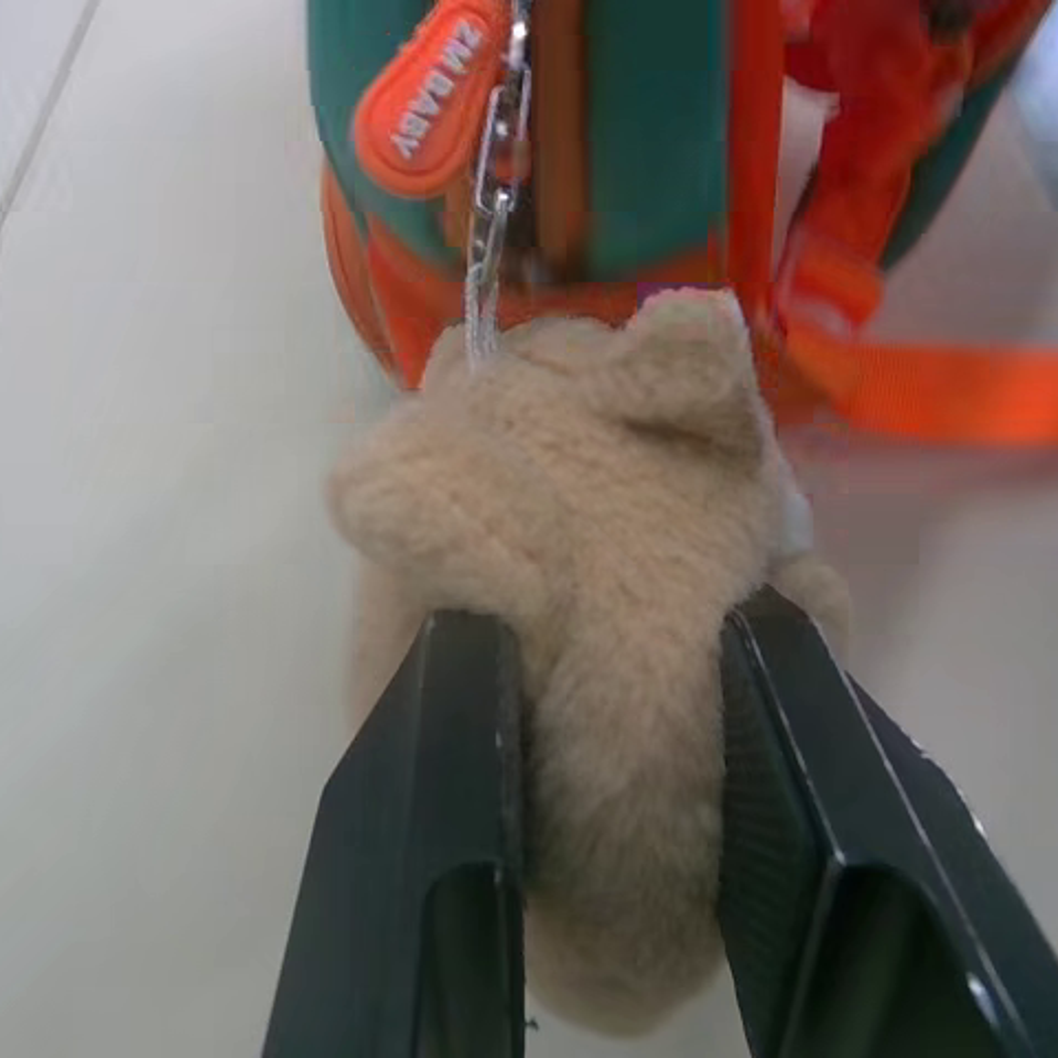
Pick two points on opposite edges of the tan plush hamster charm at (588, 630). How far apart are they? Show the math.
Physical size ≈ 6.4 cm
Edges: (486, 362), (717, 965)
Size in the image = √((717 − 486)² + (965 − 362)²) = 646 px
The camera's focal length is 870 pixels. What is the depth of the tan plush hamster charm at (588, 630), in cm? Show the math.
Depth = focal length × physical size ÷ size in the image = 870 × 6.4 ÷ 646 = 8.6 cm
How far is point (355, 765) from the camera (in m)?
0.066
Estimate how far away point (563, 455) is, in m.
0.088
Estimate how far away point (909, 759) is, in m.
0.066
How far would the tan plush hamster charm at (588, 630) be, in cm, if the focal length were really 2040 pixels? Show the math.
Depth = focal length × physical size ÷ size in the image = 2040 × 6.4 ÷ 646 = 20.2 cm
